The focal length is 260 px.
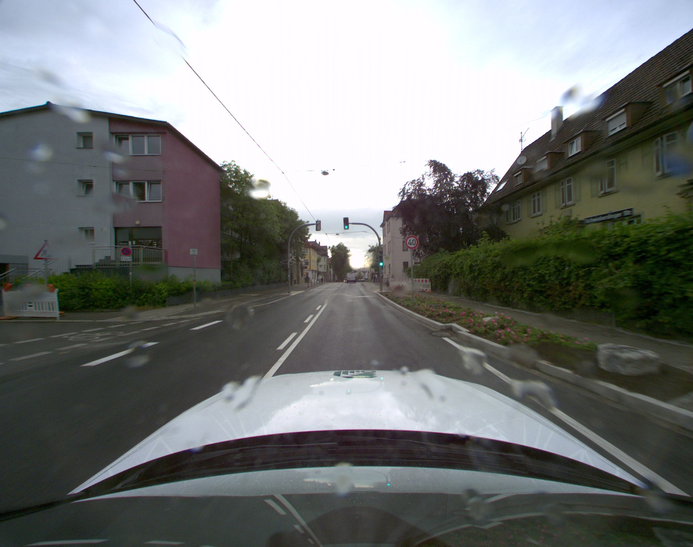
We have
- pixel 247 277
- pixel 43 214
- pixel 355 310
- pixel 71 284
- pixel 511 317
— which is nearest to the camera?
pixel 511 317

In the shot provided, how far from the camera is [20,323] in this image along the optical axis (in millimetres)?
9296

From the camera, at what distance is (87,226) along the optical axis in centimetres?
1465

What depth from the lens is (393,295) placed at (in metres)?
16.0

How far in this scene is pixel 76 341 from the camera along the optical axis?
646 cm

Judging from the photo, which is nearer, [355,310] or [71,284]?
[355,310]

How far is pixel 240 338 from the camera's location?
250 inches

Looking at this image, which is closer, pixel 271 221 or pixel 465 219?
pixel 465 219

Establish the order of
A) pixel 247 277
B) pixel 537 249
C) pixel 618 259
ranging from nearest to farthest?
pixel 618 259 < pixel 537 249 < pixel 247 277

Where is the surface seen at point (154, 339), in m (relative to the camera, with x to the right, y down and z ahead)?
(-4.76, 1.60, 6.25)

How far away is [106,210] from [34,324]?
25.5 ft

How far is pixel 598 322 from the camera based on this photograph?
6720mm

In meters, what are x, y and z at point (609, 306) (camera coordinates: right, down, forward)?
(6.32, 0.82, 6.33)

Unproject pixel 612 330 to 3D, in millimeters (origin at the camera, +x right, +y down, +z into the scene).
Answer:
(5874, 1303, 5827)

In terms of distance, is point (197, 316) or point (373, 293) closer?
point (197, 316)

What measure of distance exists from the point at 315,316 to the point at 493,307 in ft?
22.9

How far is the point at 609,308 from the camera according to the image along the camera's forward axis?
611 centimetres

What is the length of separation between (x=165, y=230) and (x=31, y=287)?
615 cm

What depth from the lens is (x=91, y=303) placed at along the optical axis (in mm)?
11511

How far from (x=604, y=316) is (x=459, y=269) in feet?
23.4

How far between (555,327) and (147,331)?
35.7ft

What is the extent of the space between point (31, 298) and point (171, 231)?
6.65 m

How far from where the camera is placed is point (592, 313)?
707 cm
